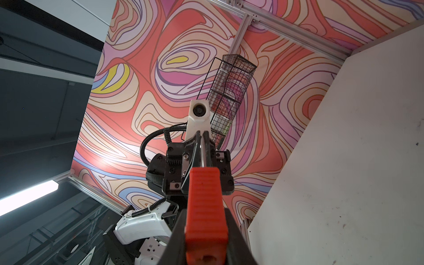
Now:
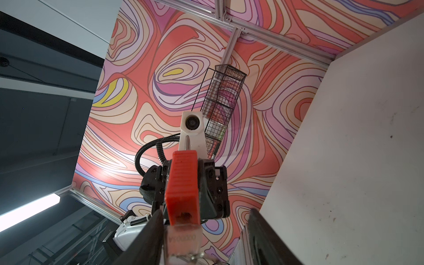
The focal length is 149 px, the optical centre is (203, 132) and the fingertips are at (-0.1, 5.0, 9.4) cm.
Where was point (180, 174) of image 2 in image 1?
[202, 202]
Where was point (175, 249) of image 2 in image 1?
out of view
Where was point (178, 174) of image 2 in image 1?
[199, 202]
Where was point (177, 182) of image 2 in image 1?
[199, 215]
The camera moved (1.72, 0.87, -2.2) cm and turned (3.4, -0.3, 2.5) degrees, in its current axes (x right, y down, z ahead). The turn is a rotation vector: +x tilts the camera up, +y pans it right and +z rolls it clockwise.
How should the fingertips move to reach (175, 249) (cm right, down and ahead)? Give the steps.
Same point in image 1: out of view, so can't triangulate
Depth by eye: about 8.7 cm
Right of the camera: about -1.6 cm
Down from the camera: about 6.5 cm
From the fingertips = (right, down, depth) - fingertips = (-1.6, 6.5, 8.7) - (-0.1, 5.0, 9.4) = (-1.5, 1.5, -0.7) cm
If I closed now, would that point be between the fingertips? yes
